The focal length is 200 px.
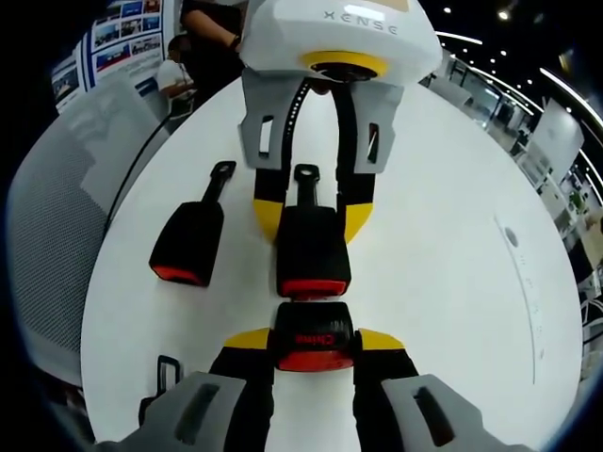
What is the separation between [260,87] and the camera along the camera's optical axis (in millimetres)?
86

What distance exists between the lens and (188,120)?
326mm

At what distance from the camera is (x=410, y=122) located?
0.381 meters

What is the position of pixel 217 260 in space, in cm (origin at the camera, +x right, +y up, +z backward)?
(-7.9, -2.4, -16.1)

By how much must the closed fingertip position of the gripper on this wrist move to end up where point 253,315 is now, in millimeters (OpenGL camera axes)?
(-45, -1, -13)

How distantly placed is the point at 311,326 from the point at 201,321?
0.291 feet

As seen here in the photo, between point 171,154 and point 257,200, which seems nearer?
point 257,200

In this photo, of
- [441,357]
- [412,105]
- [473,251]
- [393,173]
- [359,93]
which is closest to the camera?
[359,93]

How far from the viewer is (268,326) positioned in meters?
0.135

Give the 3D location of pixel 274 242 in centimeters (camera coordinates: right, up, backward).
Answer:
(-2.9, -0.8, -17.5)

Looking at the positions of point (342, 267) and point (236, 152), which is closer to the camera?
point (342, 267)

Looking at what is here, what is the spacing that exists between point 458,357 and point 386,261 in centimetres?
12.5

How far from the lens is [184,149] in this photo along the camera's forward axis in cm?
25.7

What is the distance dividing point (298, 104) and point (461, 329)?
0.763ft

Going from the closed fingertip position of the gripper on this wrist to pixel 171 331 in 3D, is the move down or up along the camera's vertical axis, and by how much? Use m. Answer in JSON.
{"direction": "down", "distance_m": 0.019}

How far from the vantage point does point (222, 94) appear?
16.61 inches

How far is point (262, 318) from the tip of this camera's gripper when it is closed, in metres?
0.040

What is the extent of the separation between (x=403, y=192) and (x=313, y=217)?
0.141m

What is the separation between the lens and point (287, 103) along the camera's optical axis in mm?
95

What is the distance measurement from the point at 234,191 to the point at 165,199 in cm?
9.3

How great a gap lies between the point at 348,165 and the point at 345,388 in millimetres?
159

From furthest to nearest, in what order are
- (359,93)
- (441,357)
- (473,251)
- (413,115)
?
(413,115)
(473,251)
(441,357)
(359,93)

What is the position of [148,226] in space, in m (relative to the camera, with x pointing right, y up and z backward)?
(-0.180, 0.007, -0.173)

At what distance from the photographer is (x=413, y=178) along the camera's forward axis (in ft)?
0.816

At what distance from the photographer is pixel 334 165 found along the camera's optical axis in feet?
0.802

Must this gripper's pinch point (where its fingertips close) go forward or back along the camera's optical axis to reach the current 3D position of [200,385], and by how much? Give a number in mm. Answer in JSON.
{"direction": "back", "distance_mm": 79}

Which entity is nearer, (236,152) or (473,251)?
(473,251)
